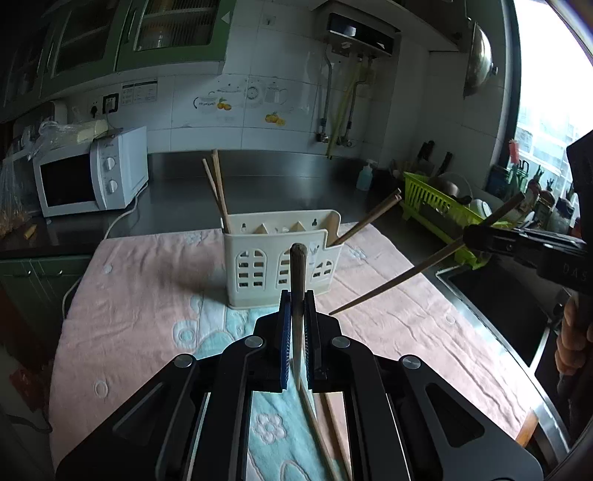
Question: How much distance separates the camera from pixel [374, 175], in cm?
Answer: ~108.5 centimeters.

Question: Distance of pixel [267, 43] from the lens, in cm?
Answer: ~73.1 centimeters.

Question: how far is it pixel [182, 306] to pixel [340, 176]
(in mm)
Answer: ~1070 millimeters.

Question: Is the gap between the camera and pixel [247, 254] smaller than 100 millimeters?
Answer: No.

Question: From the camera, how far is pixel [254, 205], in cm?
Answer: ~74.5 centimeters.

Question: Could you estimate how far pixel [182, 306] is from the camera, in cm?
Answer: ~33.8 centimeters.

